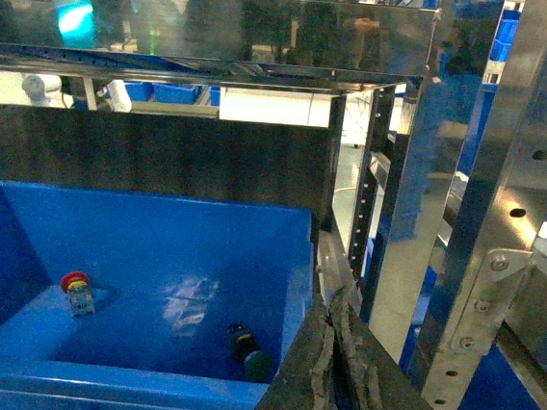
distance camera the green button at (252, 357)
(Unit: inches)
17.7 inches
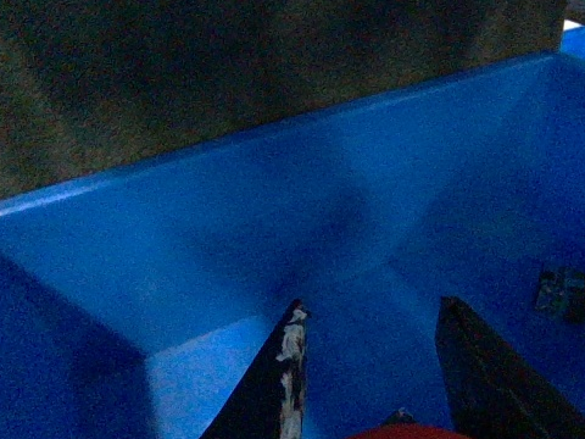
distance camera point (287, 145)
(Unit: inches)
13.0 inches
